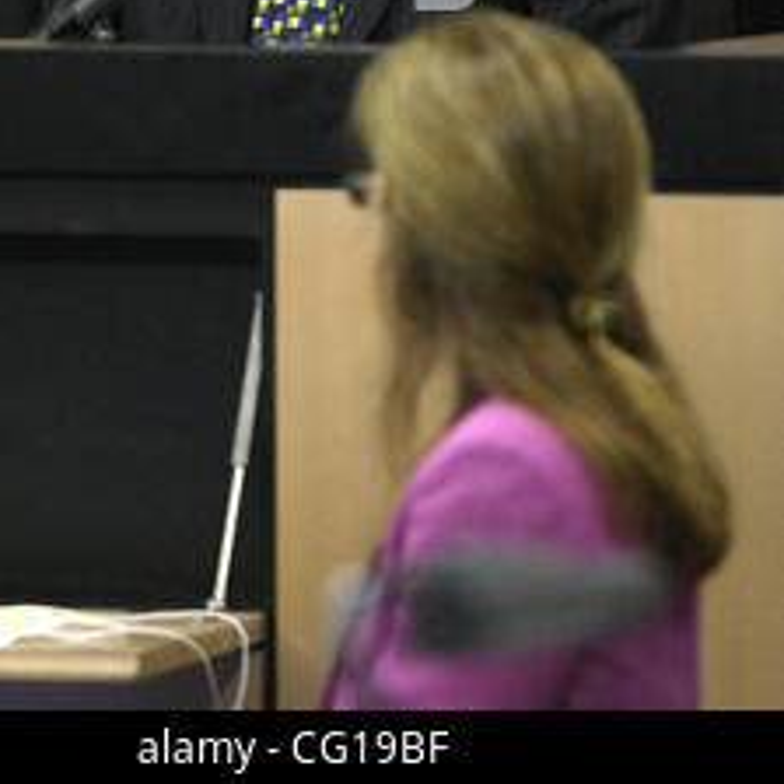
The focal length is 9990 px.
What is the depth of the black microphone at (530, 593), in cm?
584.0
